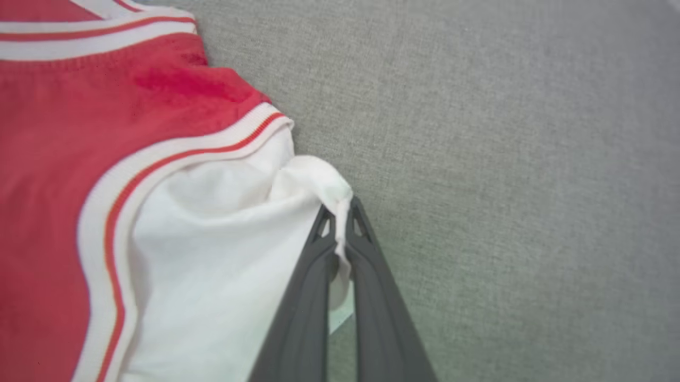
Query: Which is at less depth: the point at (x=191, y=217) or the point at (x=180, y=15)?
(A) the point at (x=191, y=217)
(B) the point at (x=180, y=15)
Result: A
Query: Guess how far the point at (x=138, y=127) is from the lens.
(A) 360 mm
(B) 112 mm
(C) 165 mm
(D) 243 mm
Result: B
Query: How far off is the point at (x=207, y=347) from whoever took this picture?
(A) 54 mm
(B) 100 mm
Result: B
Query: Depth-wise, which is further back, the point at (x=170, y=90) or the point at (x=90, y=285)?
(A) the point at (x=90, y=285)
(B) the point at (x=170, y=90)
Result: B
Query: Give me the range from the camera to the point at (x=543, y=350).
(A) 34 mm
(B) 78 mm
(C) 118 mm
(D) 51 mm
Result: C
